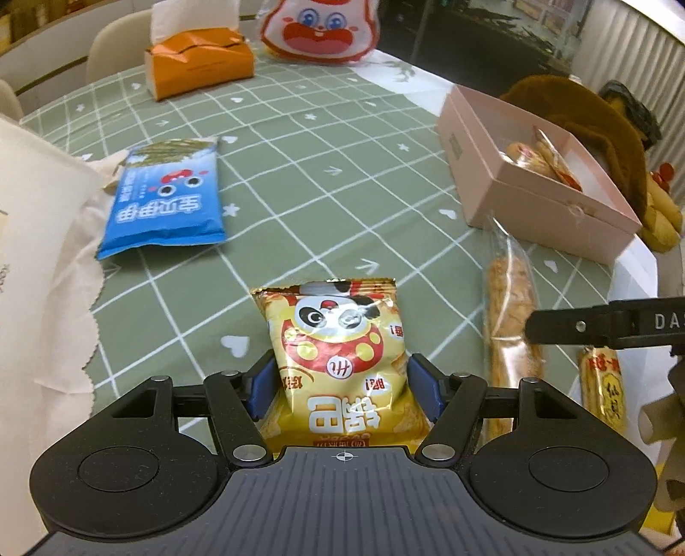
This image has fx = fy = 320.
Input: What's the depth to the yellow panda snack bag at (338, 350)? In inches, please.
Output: 5.3
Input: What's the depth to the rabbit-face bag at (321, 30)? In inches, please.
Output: 16.5
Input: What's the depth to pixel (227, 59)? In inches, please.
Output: 13.8
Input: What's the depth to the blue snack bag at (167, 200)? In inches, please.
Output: 8.0
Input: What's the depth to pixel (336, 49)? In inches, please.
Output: 17.9
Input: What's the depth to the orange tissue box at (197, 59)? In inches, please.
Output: 12.7
